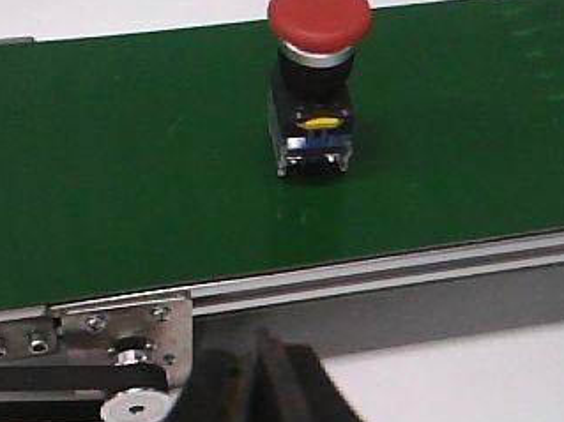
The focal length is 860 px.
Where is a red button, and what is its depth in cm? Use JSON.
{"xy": [317, 15], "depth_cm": 30.6}
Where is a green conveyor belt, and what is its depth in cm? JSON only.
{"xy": [30, 173], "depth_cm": 36.0}
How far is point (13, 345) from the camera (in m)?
0.32
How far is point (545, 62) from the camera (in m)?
0.41
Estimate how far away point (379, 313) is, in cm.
40.2
